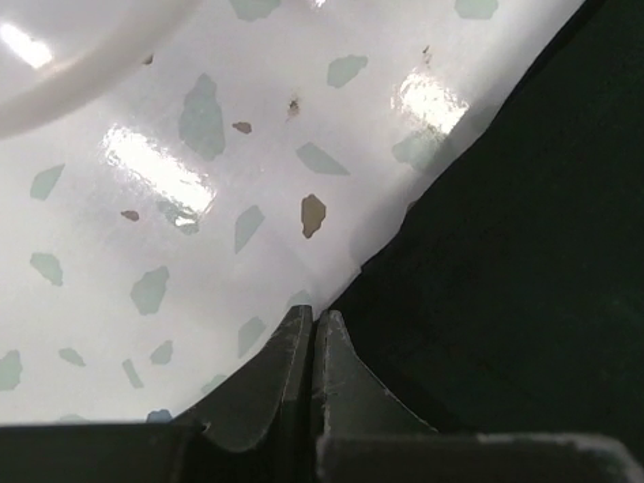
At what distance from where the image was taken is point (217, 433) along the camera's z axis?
2.76 inches

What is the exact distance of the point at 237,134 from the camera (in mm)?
147

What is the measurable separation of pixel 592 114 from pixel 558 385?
0.082 meters

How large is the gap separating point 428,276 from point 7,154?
0.124m

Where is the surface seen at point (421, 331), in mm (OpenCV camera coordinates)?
(30, 27, 158)

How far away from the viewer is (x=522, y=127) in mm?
140

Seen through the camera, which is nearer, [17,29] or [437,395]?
[17,29]

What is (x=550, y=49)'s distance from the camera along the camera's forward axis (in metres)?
0.136

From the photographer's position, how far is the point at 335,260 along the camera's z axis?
15.6cm

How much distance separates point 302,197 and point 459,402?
80mm

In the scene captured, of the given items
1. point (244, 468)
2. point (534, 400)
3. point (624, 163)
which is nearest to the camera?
point (244, 468)

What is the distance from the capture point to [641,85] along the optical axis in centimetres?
13.5

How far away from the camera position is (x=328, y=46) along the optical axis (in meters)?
0.139

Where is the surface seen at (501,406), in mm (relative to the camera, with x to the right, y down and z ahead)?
(56, 51, 164)

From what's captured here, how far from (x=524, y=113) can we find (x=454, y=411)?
9.2 cm

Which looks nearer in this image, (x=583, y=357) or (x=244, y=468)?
(x=244, y=468)

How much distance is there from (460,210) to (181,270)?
0.083 m

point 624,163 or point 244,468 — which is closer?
point 244,468

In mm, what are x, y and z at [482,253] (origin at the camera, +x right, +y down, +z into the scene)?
(46, 3, 150)

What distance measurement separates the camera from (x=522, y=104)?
0.139 metres

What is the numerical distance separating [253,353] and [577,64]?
0.124 metres

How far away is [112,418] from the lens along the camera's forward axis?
177 millimetres

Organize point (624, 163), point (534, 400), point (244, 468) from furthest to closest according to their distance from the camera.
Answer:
point (534, 400) > point (624, 163) > point (244, 468)
